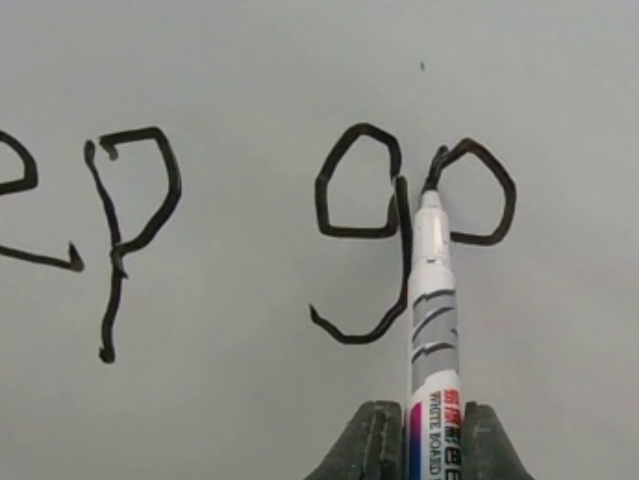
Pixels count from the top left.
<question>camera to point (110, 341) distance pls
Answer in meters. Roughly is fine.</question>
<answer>0.23 m.</answer>
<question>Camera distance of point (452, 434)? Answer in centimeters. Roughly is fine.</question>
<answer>I'd estimate 13 cm.</answer>
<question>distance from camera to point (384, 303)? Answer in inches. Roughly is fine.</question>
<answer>I'd say 8 in.</answer>
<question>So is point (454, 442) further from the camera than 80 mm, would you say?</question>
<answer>yep</answer>
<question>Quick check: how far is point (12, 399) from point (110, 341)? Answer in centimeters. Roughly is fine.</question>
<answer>approx 4 cm</answer>
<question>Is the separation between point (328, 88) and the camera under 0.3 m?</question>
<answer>yep</answer>
